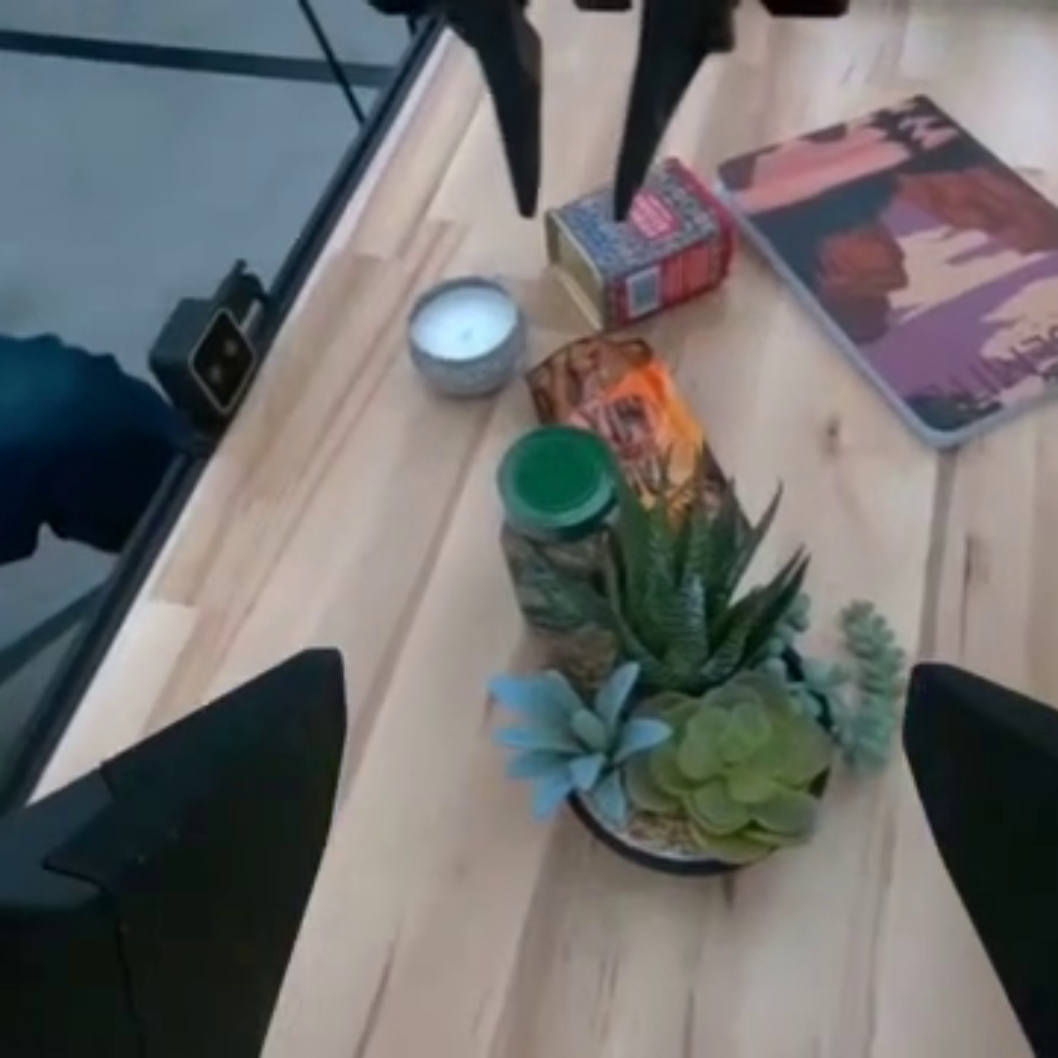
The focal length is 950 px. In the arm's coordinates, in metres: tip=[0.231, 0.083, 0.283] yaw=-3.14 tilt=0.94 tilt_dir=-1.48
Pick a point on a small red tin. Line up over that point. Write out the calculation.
Small red tin: pixel (645, 242)
Going straight down, the gripper lands at: (667, 1010)
Error right in the picture ~ 0.014 m (as if seen from straight overhead; perspective puts the point's pixel left of the landing spot)
Error up in the picture ~ 0.348 m
Picture right, in the arm's axes = (cos(yaw), sin(yaw)) = (cos(-3.14), sin(-3.14)) = (-1.000, -0.002)
Picture up, in the arm's axes = (-sin(yaw), cos(yaw)) = (0.002, -1.000)
Move = error right * picture right + error up * picture up = 0.014 * (-1.000, -0.002) + 0.348 * (0.002, -1.000) = (-0.013, -0.348) m
Goal = tip + move = (0.231, 0.083) + (-0.013, -0.348) = (0.218, -0.265) m
Length of the move = sqrt((-0.013)**2 + (-0.348)**2) = 0.348 m
Lined up already (within 0.02 m)? 0.348 >= 0.02, so no
